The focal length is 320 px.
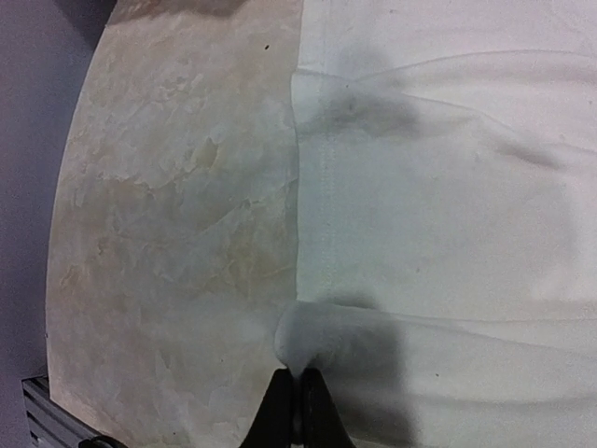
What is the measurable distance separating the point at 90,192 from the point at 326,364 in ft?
0.737

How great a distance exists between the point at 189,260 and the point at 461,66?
210 millimetres

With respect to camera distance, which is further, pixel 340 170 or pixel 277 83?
pixel 277 83

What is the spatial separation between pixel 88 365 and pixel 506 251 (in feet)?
1.023

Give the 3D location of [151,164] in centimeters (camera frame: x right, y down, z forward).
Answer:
(-10.5, -4.0, 21.3)

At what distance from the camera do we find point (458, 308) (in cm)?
14.7

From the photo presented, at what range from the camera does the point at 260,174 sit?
18.8cm

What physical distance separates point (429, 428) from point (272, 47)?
10.33 inches

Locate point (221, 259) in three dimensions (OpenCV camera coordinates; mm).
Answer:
(-45, 24, 187)

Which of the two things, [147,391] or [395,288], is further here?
[147,391]

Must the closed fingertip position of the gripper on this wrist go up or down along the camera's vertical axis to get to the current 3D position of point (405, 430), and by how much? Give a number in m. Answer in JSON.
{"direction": "down", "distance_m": 0.067}

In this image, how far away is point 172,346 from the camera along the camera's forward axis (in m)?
0.188

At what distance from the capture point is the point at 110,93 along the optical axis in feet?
0.790

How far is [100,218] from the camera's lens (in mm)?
221

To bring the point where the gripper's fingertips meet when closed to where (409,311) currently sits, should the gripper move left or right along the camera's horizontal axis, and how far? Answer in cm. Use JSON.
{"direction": "right", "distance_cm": 5.9}

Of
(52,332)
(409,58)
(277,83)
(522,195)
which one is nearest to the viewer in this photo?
(522,195)

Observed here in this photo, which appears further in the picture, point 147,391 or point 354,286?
point 147,391

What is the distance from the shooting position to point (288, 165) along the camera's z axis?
0.605 ft

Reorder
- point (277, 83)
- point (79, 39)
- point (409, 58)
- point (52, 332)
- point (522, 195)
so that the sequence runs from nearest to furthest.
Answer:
point (522, 195) → point (409, 58) → point (277, 83) → point (52, 332) → point (79, 39)

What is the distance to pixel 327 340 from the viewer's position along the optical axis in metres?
0.163

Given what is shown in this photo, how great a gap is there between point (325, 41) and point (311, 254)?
139 millimetres

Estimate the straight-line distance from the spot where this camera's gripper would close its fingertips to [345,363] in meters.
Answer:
0.077

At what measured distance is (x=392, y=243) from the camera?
161 millimetres

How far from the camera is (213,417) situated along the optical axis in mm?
174

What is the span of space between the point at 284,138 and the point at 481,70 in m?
0.133

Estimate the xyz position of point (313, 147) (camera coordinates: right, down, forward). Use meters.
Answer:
(0.010, -0.041, 0.181)

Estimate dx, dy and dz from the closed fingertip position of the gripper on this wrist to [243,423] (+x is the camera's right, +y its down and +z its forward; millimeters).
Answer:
(-12, -5, -30)
